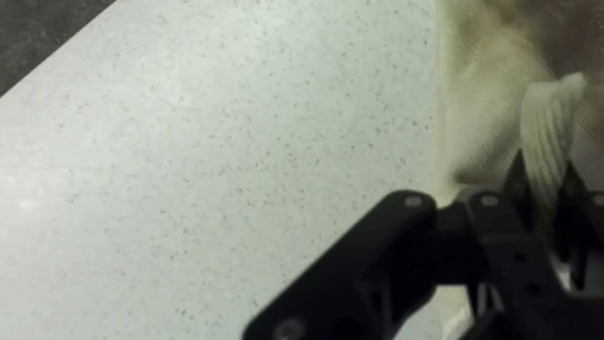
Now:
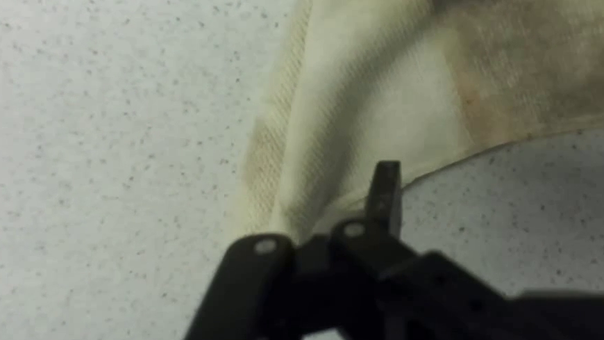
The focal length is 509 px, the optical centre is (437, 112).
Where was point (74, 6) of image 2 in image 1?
[280, 161]
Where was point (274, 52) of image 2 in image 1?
[431, 150]
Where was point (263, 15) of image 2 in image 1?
[414, 123]
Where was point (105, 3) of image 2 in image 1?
[300, 152]
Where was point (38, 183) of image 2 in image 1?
hidden
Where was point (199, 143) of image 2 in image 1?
hidden
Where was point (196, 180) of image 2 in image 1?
hidden
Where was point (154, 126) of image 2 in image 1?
hidden
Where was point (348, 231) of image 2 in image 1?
on the gripper
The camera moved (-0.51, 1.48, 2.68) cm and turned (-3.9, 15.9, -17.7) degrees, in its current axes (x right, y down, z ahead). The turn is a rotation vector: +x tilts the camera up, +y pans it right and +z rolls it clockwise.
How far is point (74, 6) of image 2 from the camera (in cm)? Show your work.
Same point in image 1: (280, 161)
Lens distortion: small
With the camera's turn undone = (280, 161) rotated by (3.9, -15.9, 17.7) degrees = (105, 50)
Parallax in y = 50 - 6 = 44 px
Pixels from centre = 50 - 112 = -62 px
Depth = (focal length × move down - pixels from centre × move ahead) / parallax = (509 × 1.48 - (-62) × 2.68) / 44 = (753.32 - (-166.16)) / 44 = 919.48 / 44 = 20.9 cm
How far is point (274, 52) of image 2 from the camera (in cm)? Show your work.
Same point in image 1: (431, 150)
Lens distortion: small
With the camera's turn undone = (431, 150) rotated by (3.9, -15.9, 17.7) degrees = (281, 90)
Parallax in y = 90 - 52 = 38 px
Pixels from centre = 90 - 112 = -22 px
Depth = (focal length × move down - pixels from centre × move ahead) / parallax = (509 × 1.48 - (-22) × 2.68) / 38 = (753.32 - (-58.96)) / 38 = 812.28 / 38 = 21.4 cm
